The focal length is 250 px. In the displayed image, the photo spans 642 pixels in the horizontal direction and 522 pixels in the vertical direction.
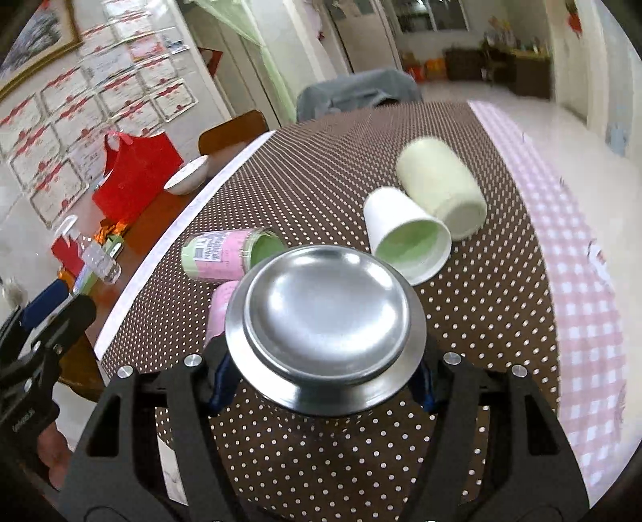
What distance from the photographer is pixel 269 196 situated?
429 mm

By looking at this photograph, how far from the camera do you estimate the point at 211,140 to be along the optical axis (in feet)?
3.400

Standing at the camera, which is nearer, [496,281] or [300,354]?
[300,354]

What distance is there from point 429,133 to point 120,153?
1010 millimetres

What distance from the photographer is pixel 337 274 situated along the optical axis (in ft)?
0.269

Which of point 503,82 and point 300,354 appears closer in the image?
point 300,354

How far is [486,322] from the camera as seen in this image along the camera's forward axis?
16.6 cm

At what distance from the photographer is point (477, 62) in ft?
8.710

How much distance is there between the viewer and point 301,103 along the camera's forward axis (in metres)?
0.895

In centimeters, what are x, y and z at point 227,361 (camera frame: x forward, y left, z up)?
(7.9, 3.4, -4.1)

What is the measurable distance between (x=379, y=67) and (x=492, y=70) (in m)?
1.933

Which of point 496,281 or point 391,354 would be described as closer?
point 391,354

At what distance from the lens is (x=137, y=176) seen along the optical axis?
0.747m

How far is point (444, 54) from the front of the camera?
9.942 feet

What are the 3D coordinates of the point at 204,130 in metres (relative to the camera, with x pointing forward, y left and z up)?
(1.279, 0.719, 0.719)

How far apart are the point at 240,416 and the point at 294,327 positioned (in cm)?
18.1

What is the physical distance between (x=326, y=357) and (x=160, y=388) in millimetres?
59

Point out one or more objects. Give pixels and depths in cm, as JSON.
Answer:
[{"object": "steel cup", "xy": [325, 321], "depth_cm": 7.0}, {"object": "white paper cup", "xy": [405, 237], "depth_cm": 21.9}, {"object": "counter", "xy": [461, 321], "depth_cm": 17.6}]
